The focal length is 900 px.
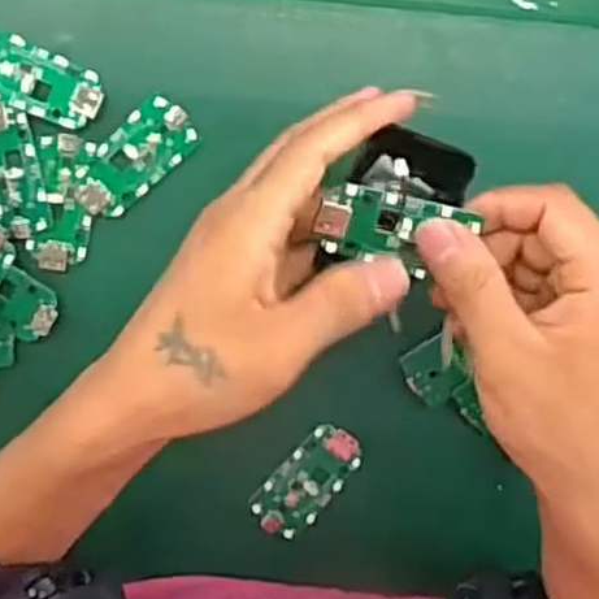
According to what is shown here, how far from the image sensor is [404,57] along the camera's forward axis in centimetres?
42.6

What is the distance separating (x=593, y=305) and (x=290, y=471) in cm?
19.9

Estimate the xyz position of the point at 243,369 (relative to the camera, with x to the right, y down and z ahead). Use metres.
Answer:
(-0.020, 0.024, 0.319)

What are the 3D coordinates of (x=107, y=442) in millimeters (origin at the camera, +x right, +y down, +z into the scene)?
(-69, 51, 328)

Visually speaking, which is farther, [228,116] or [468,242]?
[228,116]

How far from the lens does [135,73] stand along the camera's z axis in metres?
0.424

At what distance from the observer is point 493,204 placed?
0.340 meters

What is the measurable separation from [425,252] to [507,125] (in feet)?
0.404

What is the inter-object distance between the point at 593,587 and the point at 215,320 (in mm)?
186

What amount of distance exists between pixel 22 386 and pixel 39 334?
3.2cm

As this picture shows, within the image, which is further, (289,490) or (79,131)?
(289,490)

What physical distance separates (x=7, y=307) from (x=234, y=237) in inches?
6.68

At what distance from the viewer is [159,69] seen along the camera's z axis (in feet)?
1.390

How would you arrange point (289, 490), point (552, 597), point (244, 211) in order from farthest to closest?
point (289, 490) → point (552, 597) → point (244, 211)

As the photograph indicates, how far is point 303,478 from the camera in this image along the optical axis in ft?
1.525

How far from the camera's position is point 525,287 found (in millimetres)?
375

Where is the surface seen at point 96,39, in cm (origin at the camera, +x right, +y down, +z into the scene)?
(-9.6, -12.3, 42.1)

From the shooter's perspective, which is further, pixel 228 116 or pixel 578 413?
pixel 228 116

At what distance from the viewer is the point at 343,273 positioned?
0.326m

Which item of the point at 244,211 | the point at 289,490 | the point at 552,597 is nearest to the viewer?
the point at 244,211

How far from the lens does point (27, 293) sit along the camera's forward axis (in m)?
0.435

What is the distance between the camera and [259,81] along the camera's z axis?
0.425 meters

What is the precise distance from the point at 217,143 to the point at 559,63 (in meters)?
0.171
